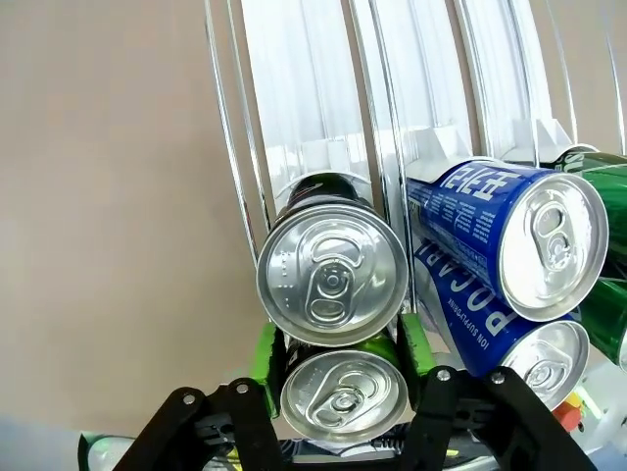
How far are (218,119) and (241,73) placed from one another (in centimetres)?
3.4

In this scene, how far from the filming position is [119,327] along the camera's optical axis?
0.865 ft

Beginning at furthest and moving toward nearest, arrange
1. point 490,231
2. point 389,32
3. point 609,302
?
point 389,32
point 609,302
point 490,231

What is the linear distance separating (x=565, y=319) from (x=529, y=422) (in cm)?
5.1

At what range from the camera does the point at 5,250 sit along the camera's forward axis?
0.808ft

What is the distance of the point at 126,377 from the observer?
278mm

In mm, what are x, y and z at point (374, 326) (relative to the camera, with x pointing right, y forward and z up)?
(21, 119, -30)

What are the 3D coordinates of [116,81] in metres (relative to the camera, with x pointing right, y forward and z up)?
(-0.143, 0.213, 0.114)

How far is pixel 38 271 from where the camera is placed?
0.825ft

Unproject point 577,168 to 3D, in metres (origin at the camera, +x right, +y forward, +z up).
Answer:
(0.137, 0.145, 0.037)

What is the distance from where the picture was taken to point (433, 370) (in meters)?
0.104

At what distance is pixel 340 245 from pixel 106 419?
343 mm

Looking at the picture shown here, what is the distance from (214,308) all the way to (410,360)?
17.9 centimetres

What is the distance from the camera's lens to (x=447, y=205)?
0.146 meters

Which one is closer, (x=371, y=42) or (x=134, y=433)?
(x=371, y=42)

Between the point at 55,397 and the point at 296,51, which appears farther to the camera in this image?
the point at 55,397

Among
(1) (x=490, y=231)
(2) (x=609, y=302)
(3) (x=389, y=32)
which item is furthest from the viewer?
(3) (x=389, y=32)

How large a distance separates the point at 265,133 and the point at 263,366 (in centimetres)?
14.9

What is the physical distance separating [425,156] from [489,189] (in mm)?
101

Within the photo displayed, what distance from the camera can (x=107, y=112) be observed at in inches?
8.60

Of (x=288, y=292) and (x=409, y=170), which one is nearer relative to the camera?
(x=288, y=292)

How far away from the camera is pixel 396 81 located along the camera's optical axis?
21.1cm

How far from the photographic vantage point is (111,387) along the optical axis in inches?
11.11
